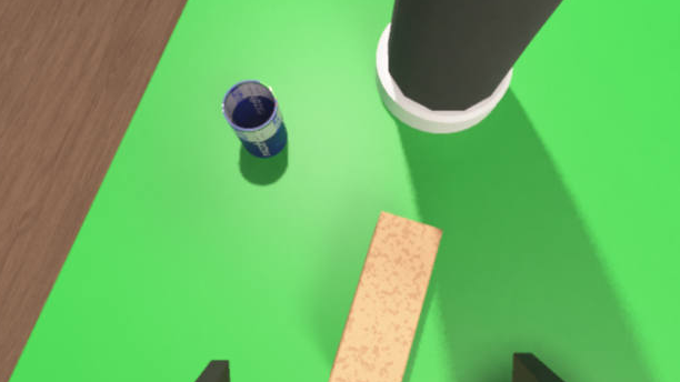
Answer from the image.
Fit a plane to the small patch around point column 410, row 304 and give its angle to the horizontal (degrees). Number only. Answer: 0
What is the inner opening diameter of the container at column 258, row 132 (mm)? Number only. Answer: 30
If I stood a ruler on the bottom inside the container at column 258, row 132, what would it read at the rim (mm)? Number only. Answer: 42
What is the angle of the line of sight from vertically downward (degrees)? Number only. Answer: 15
